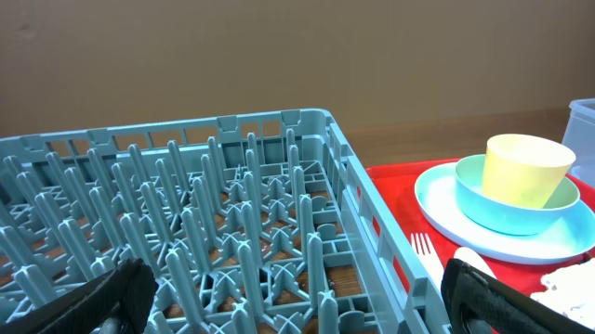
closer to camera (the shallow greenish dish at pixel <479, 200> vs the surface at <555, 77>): The shallow greenish dish at pixel <479, 200>.
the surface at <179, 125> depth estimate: 17.3 in.
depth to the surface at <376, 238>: 10.2 in.
